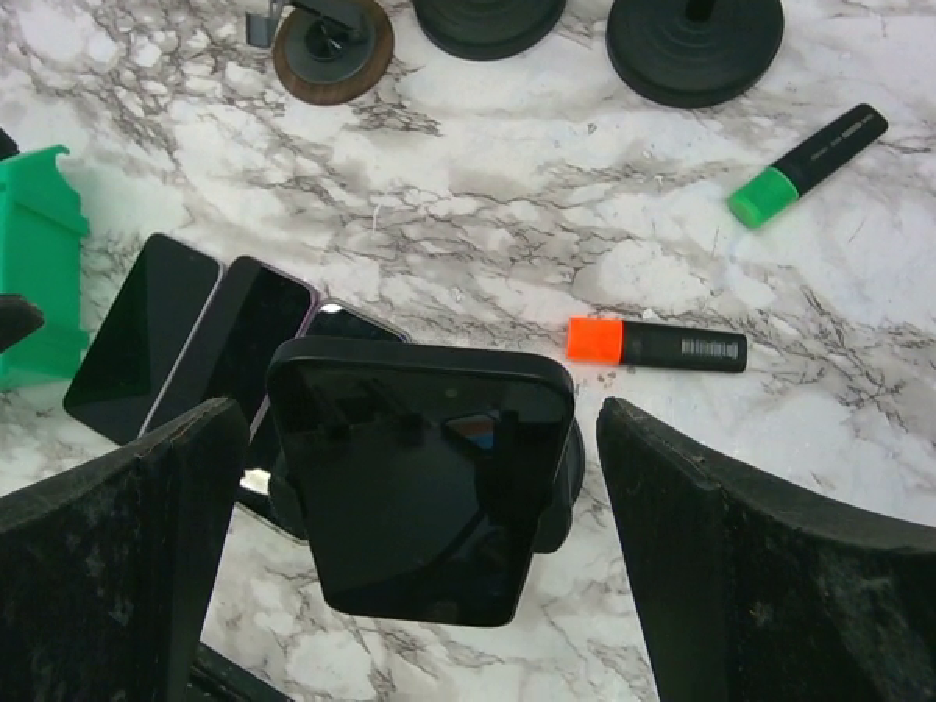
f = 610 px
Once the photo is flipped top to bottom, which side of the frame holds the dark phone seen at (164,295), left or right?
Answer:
left
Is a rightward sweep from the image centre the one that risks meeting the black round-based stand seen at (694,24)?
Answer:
yes
